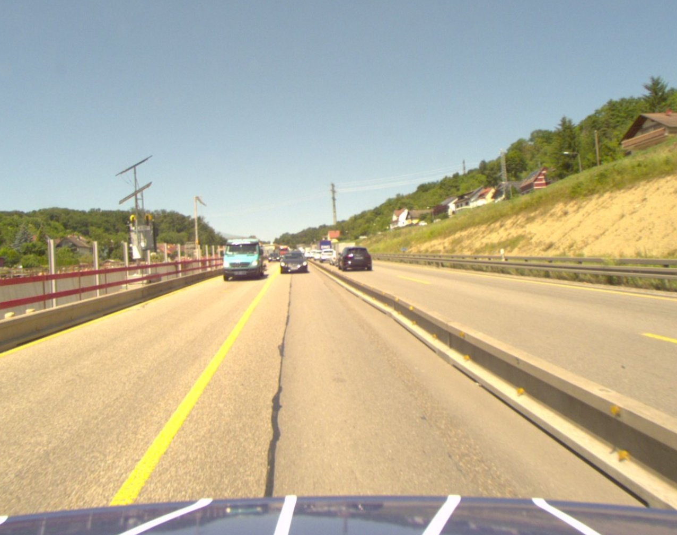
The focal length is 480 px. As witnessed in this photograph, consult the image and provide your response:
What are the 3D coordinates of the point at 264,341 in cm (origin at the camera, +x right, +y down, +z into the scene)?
(-142, 136, 880)

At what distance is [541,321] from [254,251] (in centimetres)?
1928

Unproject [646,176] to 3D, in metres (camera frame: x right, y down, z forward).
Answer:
(17.44, -5.30, 29.67)

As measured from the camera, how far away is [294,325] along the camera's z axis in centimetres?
1048

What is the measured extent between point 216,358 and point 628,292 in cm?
1300

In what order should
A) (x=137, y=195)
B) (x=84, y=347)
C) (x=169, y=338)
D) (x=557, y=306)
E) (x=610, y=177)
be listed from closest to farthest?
(x=84, y=347) → (x=169, y=338) → (x=557, y=306) → (x=137, y=195) → (x=610, y=177)

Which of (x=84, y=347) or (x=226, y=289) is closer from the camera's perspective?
(x=84, y=347)

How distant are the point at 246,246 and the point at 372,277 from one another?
24.1ft

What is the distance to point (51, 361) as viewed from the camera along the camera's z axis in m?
7.54

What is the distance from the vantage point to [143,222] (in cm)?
2338

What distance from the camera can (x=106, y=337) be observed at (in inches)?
379

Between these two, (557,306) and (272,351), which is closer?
(272,351)

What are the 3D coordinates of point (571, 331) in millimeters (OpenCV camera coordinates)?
(4118, 1149, 9241)

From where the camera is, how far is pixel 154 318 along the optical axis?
12.2 meters

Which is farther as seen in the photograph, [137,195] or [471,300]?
[137,195]

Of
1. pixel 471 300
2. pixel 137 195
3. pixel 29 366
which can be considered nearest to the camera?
pixel 29 366

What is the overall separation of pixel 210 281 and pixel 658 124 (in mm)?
79463

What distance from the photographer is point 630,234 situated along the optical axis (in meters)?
24.1

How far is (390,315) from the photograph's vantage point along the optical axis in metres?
10.7

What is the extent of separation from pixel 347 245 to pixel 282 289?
20.2 m

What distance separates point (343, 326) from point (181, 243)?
129ft

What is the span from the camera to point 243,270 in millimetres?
24968

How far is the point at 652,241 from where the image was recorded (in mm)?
21836
